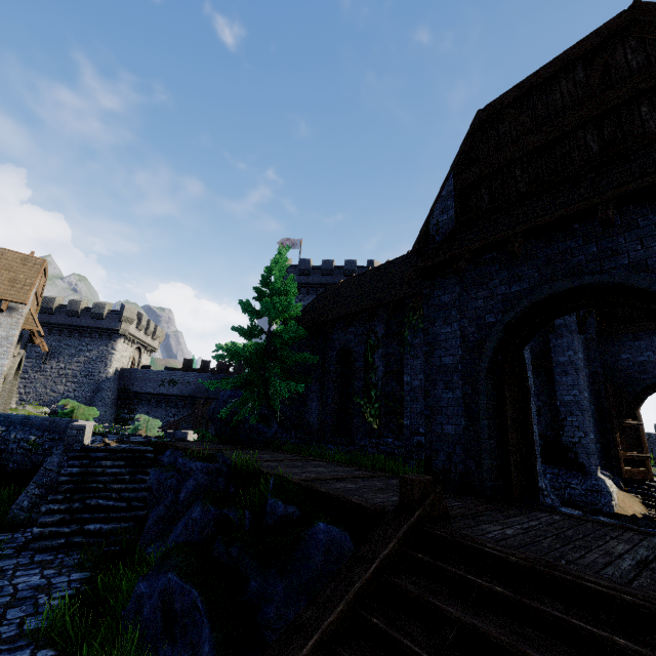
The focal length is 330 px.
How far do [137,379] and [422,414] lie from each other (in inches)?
1397

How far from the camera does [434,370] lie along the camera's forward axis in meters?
7.59

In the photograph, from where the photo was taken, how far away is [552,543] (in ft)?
12.6

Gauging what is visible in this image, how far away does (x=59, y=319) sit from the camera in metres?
35.3

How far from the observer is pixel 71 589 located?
590 centimetres

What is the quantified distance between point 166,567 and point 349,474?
446cm

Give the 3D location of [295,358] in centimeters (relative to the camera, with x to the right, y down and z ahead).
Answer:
(-141, 132, 1429)

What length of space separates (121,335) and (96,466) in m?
31.3

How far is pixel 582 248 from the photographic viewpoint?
19.2 ft

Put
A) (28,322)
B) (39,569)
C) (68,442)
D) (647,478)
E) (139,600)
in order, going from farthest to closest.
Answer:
(28,322) > (647,478) > (68,442) > (39,569) > (139,600)

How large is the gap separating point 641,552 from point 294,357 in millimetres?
11723

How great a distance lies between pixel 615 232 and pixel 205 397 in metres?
36.5

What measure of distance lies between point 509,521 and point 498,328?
334 cm

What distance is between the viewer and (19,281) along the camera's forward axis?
1723 centimetres

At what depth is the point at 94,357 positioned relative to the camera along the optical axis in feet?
116

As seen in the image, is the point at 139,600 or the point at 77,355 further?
the point at 77,355

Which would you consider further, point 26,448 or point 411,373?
point 26,448

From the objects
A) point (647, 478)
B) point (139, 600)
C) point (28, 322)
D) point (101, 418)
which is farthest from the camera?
point (101, 418)

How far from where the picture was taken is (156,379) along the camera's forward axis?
36.4 metres

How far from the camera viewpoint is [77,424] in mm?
10195

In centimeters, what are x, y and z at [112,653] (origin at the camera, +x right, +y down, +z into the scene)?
(-270, 408, 411)

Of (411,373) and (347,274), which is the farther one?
(347,274)

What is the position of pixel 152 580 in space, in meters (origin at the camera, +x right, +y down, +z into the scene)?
(-2.40, 3.45, 4.48)
